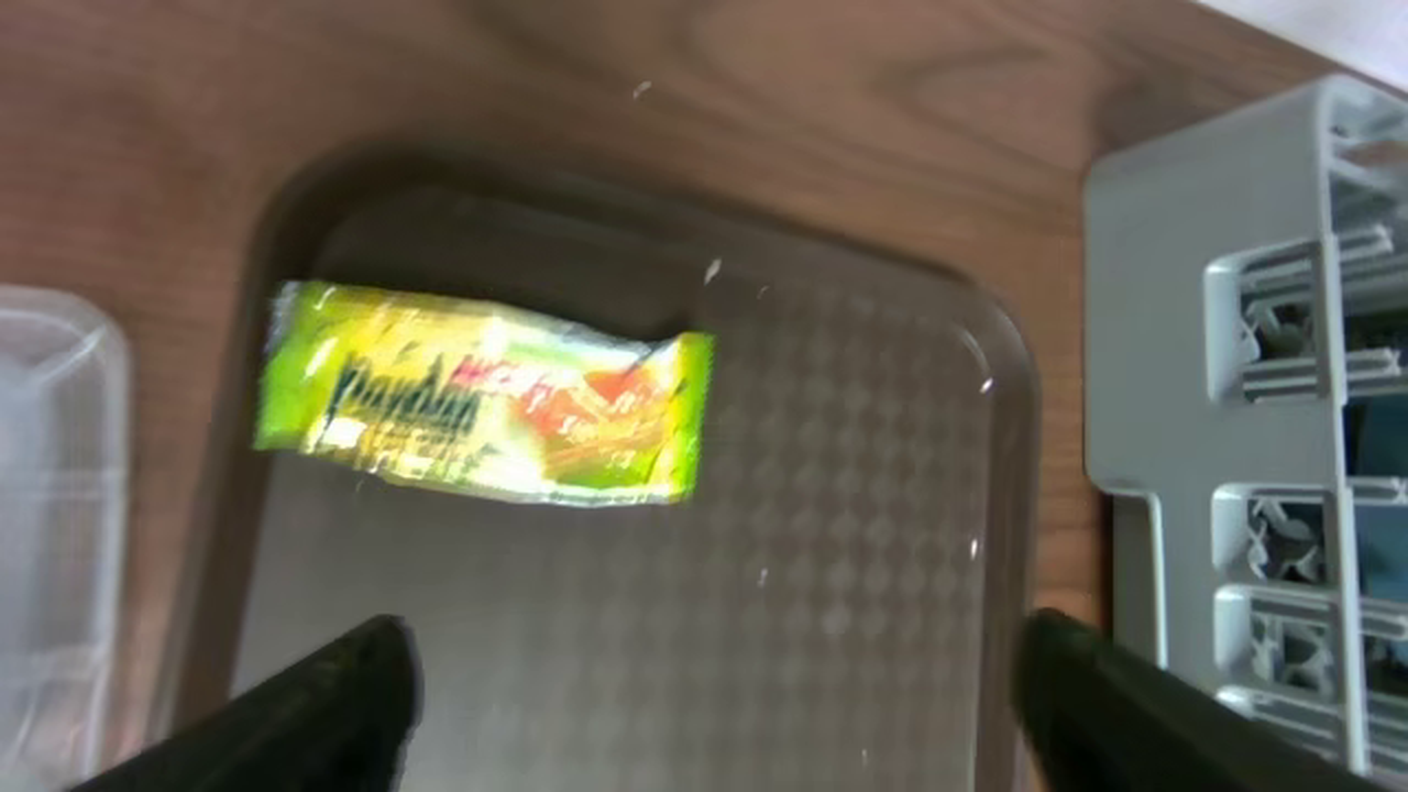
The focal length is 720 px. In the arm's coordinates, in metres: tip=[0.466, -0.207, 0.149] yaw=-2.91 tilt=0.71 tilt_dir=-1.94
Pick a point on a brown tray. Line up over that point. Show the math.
Brown tray: pixel (744, 639)
Spot straight below the gripper: (501, 546)
Error right in the image ≈ 0.089 m
Error up in the image ≈ -0.036 m
Image right, in the arm's axes = (cos(yaw), sin(yaw)) = (cos(-2.91), sin(-2.91)) = (-0.973, -0.230)
Image up, in the arm's axes = (-sin(yaw), cos(yaw)) = (0.230, -0.973)
Move = error right · image right + error up · image up = 0.089 · (-0.973, -0.230) + (-0.036) · (0.230, -0.973) = (-0.095, 0.015) m
Goal = tip + move = (0.466, -0.207) + (-0.095, 0.015) = (0.371, -0.192) m
Length of the move = √((-0.095)² + 0.015²) = 0.096 m
Lined up already (within 0.02 m)? 0.096 ≥ 0.02, so no
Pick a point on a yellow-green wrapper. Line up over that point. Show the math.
Yellow-green wrapper: pixel (471, 397)
Spot straight below the gripper: (501, 546)
Error right in the image ≈ -0.013 m
Error up in the image ≈ 0.047 m
Image right, in the arm's axes = (cos(yaw), sin(yaw)) = (cos(-2.91), sin(-2.91)) = (-0.973, -0.230)
Image up, in the arm's axes = (-sin(yaw), cos(yaw)) = (0.230, -0.973)
Move = error right · image right + error up · image up = -0.013 · (-0.973, -0.230) + 0.047 · (0.230, -0.973) = (0.023, -0.043) m
Goal = tip + move = (0.466, -0.207) + (0.023, -0.043) = (0.489, -0.250) m
Length of the move = √(0.023² + (-0.043)²) = 0.049 m
Lined up already (within 0.02 m)? 0.049 ≥ 0.02, so no
